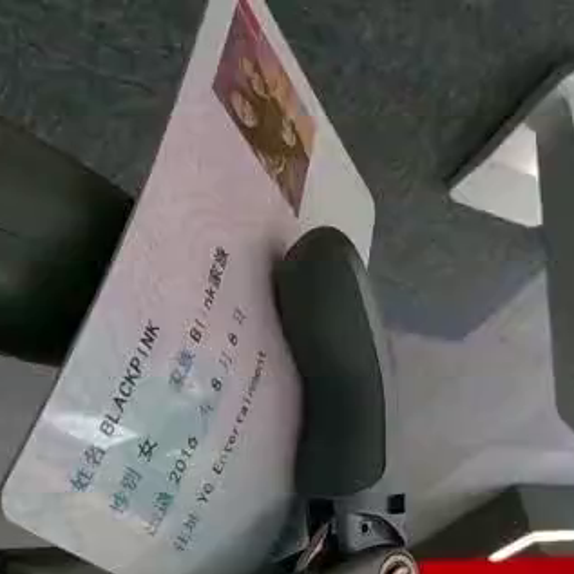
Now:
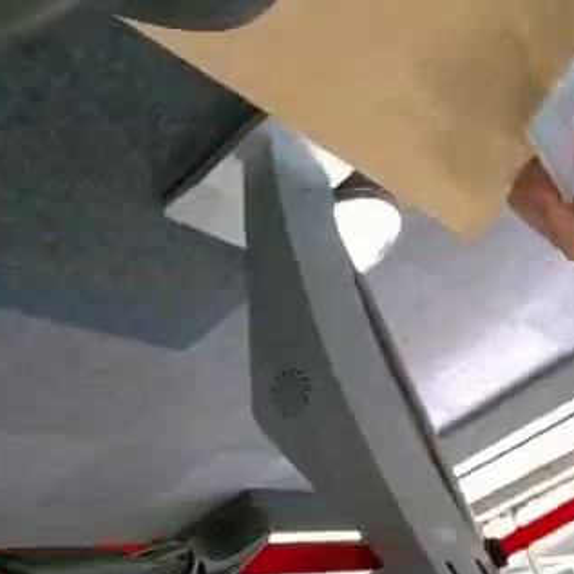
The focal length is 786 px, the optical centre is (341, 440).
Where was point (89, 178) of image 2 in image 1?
[374, 166]
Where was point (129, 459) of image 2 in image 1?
[398, 454]
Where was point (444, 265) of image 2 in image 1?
out of view
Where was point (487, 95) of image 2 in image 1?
out of view
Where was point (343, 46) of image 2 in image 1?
out of view
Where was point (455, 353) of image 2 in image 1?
out of view
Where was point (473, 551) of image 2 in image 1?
out of view
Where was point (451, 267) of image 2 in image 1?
out of view
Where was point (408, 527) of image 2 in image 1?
out of view
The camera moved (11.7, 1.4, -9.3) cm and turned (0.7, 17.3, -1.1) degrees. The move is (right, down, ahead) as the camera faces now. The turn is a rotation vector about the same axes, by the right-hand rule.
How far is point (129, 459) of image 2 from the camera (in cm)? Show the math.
In image 1: (398, 454)
Lens distortion: small
Corrected for the turn = (398, 454) rotated by (-0.7, -17.3, 1.1) degrees = (157, 463)
Disparity in x = 157 − 129 = 28 px
Pixels from centre = 157 − 341 = -184 px
Depth = (focal length × move right − pixels from centre × move ahead) / disparity = (786 × 11.7 − (-184) × (-9.3)) / 28 = (9196.2 − 1711.2) / 28 = 7485 / 28 = 267.3 cm
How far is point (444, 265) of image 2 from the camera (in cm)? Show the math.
In image 1: out of view, so can't triangulate
Depth ≈ 226.7 cm
